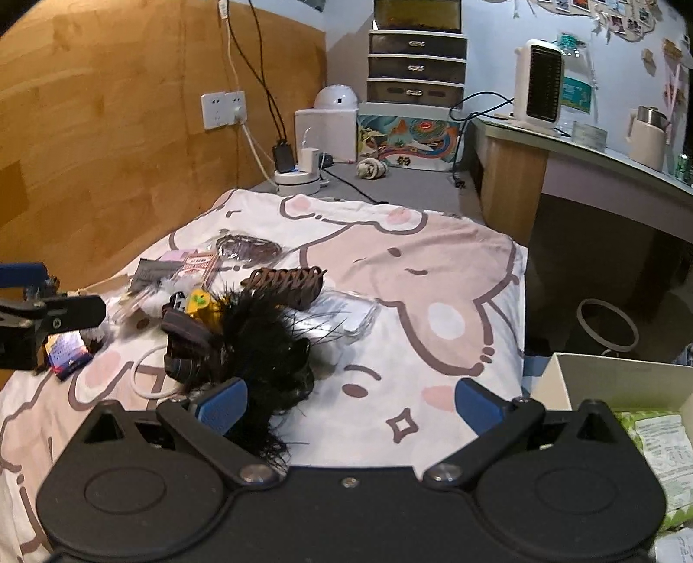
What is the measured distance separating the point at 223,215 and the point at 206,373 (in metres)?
0.437

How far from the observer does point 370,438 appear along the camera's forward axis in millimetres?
247

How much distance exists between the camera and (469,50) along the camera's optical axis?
905mm

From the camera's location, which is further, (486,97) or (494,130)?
(486,97)

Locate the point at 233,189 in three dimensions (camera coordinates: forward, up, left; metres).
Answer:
(0.690, 0.260, 0.287)

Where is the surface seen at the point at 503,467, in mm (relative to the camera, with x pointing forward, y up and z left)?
(53, -34, -30)

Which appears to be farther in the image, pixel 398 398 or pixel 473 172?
pixel 473 172

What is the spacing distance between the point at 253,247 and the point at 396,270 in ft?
0.770

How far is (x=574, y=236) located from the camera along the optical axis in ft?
4.010

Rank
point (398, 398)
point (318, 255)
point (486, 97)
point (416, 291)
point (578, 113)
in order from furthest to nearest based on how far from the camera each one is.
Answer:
point (486, 97)
point (578, 113)
point (318, 255)
point (416, 291)
point (398, 398)

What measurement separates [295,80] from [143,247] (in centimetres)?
81.1

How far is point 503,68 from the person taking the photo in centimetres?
90.7

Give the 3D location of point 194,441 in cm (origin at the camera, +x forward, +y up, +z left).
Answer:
(6.2, -3.3, 3.7)

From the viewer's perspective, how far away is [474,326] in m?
0.356

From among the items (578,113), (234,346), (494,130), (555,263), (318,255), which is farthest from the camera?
(555,263)

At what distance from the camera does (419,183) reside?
2.756 feet

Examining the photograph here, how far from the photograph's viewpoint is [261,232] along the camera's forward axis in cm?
55.6

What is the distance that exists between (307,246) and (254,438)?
349mm

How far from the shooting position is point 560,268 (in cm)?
131.9

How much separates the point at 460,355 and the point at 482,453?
272 mm

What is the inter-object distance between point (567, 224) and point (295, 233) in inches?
50.45

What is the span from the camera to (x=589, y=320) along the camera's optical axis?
91.3 cm
